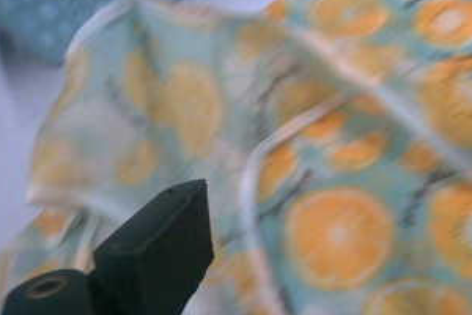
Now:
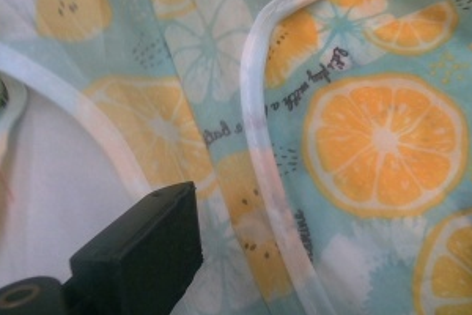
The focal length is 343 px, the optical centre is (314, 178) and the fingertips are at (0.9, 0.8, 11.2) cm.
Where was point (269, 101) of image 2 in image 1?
[260, 213]
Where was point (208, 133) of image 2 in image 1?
[221, 237]
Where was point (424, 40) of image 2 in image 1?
[364, 159]
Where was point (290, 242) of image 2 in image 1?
[276, 310]
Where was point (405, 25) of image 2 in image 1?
[351, 149]
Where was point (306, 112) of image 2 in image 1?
[285, 218]
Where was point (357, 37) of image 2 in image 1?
[319, 160]
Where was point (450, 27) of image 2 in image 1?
[382, 148]
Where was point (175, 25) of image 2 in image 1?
[197, 163]
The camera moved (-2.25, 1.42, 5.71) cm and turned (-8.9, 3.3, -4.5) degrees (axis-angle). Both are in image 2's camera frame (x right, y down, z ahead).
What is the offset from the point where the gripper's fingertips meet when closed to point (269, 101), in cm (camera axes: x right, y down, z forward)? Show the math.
In image 1: (260, 213)
Lens distortion: small
Corrected for the turn = (260, 213) rotated by (8.9, -3.3, 4.5) degrees = (239, 155)
Disparity in y = 155 - 101 = 54 px
Pixels from centre = 155 - 178 = -23 px
Depth = (focal length * move down - pixels from centre * move ahead) / disparity = (343 * 1.42 - (-23) * 5.71) / 54 = (487.06 - (-131.33)) / 54 = 618.39 / 54 = 11.5 cm
Right of the camera = (x - centre x) * depth / focal length = (269 - 314) * 11.5 / 343 = -1.5 cm
Down from the camera = (y - centre y) * depth / focal length = (101 - 178) * 11.5 / 343 = -2.6 cm
Offset = (right, down, depth) - fingertips = (-1.5, -2.6, 11.5) - (0.9, 0.8, 11.2) = (-2.4, -3.4, 0.3) cm
Would closing now pinch that exact spot? no
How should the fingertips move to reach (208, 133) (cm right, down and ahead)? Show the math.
In image 1: (221, 237)
Lens distortion: small
Corrected for the turn = (221, 237) rotated by (8.9, -3.3, 4.5) degrees = (198, 175)
Disparity in y = 175 - 133 = 42 px
Pixels from centre = 175 - 178 = -3 px
Depth = (focal length * move down - pixels from centre * move ahead) / disparity = (343 * 1.42 - (-3) * 5.71) / 42 = (487.06 - (-17.13)) / 42 = 504.19 / 42 = 12.0 cm
Right of the camera = (x - centre x) * depth / focal length = (208 - 314) * 12.0 / 343 = -3.7 cm
Down from the camera = (y - centre y) * depth / focal length = (133 - 178) * 12.0 / 343 = -1.6 cm
Offset = (right, down, depth) - fingertips = (-3.7, -1.6, 12.0) - (0.9, 0.8, 11.2) = (-4.6, -2.4, 0.8) cm
Would closing now pinch that exact spot? no
